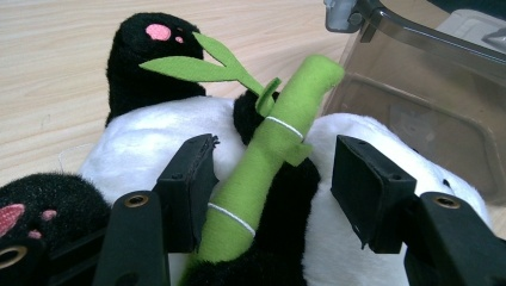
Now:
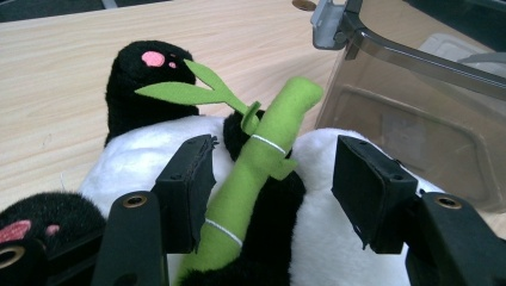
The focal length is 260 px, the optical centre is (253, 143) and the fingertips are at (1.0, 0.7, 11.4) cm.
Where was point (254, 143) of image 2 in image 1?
[270, 126]
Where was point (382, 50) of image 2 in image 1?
[401, 31]
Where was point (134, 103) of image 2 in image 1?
[137, 80]
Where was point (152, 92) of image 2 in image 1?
[158, 66]
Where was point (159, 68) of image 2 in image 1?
[165, 42]
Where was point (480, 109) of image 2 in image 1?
[491, 100]
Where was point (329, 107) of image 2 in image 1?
[338, 96]
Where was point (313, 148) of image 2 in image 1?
[328, 133]
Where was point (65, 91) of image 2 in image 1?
[64, 71]
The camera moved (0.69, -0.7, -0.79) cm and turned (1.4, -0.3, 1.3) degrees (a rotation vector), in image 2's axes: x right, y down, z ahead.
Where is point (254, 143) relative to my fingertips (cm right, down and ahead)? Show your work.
Same point in image 1: (270, 126)
Lens distortion: small
With the camera's turn undone = (270, 126) rotated by (-1.4, 0.3, -1.3) degrees = (271, 132)
Shift in x = 271 - 254 = 17 px
Pixels from centre = 271 - 253 = 18 px
Depth = (focal length × move right - pixels from centre × move ahead) / shift = (260 × 0.69 - 18 × (-0.79)) / 17 = (179.4 - (-14.22)) / 17 = 193.62 / 17 = 11.4 cm
Right of the camera = (x - centre x) × depth / focal length = (254 - 253) × 11.4 / 260 = 0.0 cm
Down from the camera = (y - centre y) × depth / focal length = (143 - 143) × 11.4 / 260 = 0.0 cm
Offset = (right, down, depth) - fingertips = (0.0, 0.0, 11.4) - (1.0, 0.7, 11.4) = (-1.0, -0.7, 0.0) cm
Between the fingers? yes
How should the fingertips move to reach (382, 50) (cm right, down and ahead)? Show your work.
Same point in image 1: (401, 31)
Lens distortion: small
With the camera's turn undone = (401, 31) rotated by (-1.4, 0.3, -1.3) degrees = (399, 35)
Shift in x = 399 - 382 = 17 px
Pixels from centre = 399 - 253 = 146 px
Depth = (focal length × move right - pixels from centre × move ahead) / shift = (260 × 0.69 - 146 × (-0.79)) / 17 = (179.4 - (-115.34)) / 17 = 294.74 / 17 = 17.3 cm
Right of the camera = (x - centre x) × depth / focal length = (382 - 253) × 17.3 / 260 = 8.6 cm
Down from the camera = (y - centre y) × depth / focal length = (50 - 143) × 17.3 / 260 = -6.2 cm
Offset = (right, down, depth) - fingertips = (8.6, -6.2, 17.3) - (1.0, 0.7, 11.4) = (7.6, -6.9, 5.9) cm
Between the fingers? no
